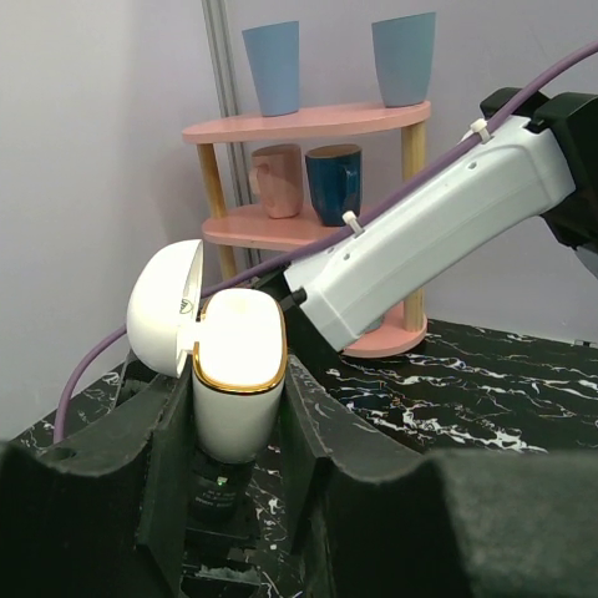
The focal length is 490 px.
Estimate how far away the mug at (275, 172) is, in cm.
81.0
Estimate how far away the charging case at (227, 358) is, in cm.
12.9
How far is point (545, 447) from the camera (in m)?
0.561
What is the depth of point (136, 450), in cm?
7.6
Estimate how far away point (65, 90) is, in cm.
70.6
